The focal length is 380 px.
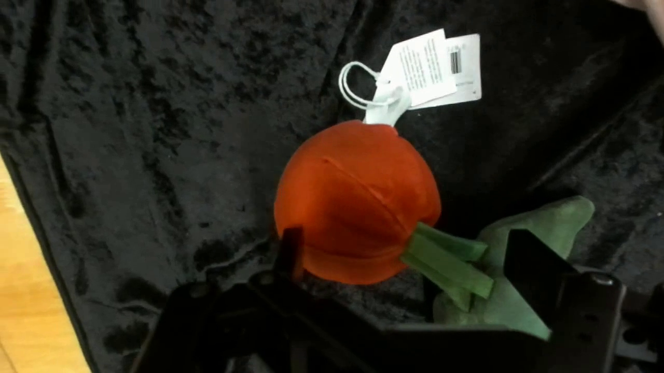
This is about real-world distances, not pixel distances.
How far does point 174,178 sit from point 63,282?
0.112 m

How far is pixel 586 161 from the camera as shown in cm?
20.9

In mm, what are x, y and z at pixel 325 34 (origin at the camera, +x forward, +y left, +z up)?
(193, 4, 78)

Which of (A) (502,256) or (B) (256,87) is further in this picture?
(B) (256,87)

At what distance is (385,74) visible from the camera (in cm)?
19.8

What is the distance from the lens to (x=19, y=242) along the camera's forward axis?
0.245 m

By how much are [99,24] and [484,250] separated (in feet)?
0.726

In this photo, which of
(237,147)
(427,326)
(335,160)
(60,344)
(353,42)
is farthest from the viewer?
(60,344)

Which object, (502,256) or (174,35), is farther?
(174,35)

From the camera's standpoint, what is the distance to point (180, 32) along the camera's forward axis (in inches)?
7.71

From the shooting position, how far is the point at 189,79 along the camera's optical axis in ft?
0.668

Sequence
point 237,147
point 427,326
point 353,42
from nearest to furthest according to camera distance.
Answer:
point 427,326 → point 353,42 → point 237,147

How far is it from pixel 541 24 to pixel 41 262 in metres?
0.326

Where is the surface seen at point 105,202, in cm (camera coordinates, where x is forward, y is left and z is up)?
(22.9, 13.8, -0.9)

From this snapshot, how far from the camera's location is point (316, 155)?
163mm

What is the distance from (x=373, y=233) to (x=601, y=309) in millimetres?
80

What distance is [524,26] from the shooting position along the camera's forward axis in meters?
0.188

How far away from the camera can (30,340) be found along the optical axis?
27.1cm

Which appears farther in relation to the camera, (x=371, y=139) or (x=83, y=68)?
(x=83, y=68)

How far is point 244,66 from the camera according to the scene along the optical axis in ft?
0.656

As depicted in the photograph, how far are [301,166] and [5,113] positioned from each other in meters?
0.176

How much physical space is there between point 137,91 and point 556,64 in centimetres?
22.1

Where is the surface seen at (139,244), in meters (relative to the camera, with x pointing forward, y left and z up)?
(0.238, 0.122, -0.035)
